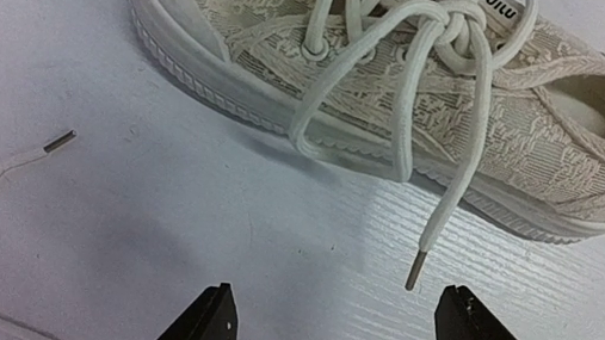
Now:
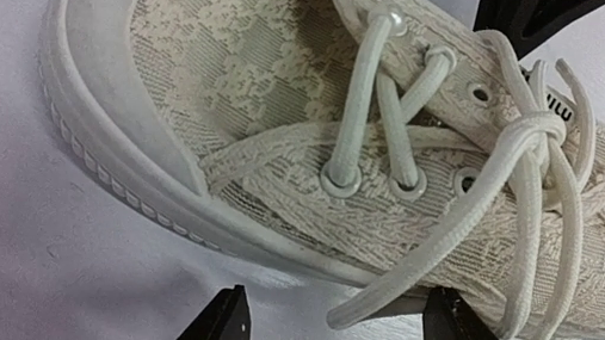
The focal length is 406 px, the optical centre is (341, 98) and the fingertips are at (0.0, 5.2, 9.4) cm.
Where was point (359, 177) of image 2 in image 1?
[327, 47]
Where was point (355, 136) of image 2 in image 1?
[319, 18]
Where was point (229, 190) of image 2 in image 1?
[243, 57]
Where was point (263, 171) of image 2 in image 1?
[263, 43]
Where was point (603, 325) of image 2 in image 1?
[548, 195]
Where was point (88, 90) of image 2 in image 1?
[159, 2]
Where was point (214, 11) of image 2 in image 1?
out of view
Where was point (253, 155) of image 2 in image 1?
[257, 34]
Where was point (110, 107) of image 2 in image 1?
[171, 10]
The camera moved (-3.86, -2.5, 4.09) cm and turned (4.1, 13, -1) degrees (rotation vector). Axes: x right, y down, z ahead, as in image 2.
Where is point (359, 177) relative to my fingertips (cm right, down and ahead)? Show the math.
In image 1: (327, 47)
Lens distortion: small
Corrected for the turn = (327, 47) rotated by (-4.1, -13, 1) degrees = (233, 74)
Parallax in x = 233 − 359 = -126 px
Pixels from centre = 233 − 341 = -108 px
Depth = (focal length × move right − pixels from centre × move ahead) / parallax = (406 × (-3.86) − (-108) × 4.09) / (-126) = (-1567.16 − (-441.72)) / (-126) = -1125.44 / (-126) = 8.9 cm
Right of the camera = (x − centre x) × depth / focal length = (359 − 341) × 8.9 / 406 = 0.4 cm
Down from the camera = (y − centre y) × depth / focal length = (177 − 98) × 8.9 / 406 = 1.7 cm
Offset = (right, down, depth) − fingertips = (0.4, 1.7, 8.9) − (0.0, 5.2, 9.4) = (0.4, -3.5, -0.5) cm
Is that point where the fingertips would close? no
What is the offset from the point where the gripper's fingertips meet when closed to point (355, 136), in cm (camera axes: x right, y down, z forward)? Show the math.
In image 1: (319, 18)
Lens distortion: small
Corrected for the turn = (319, 18) rotated by (-4.1, -13, 1) degrees = (226, 44)
Parallax in x = 226 − 355 = -129 px
Pixels from centre = 226 − 341 = -115 px
Depth = (focal length × move right − pixels from centre × move ahead) / parallax = (406 × (-3.86) − (-115) × 4.09) / (-129) = (-1567.16 − (-470.35)) / (-129) = -1096.81 / (-129) = 8.5 cm
Right of the camera = (x − centre x) × depth / focal length = (355 − 341) × 8.5 / 406 = 0.3 cm
Down from the camera = (y − centre y) × depth / focal length = (136 − 98) × 8.5 / 406 = 0.8 cm
Offset = (right, down, depth) − fingertips = (0.3, 0.8, 8.5) − (0.0, 5.2, 9.4) = (0.3, -4.4, -0.9) cm
Is that point where the fingertips would close? no
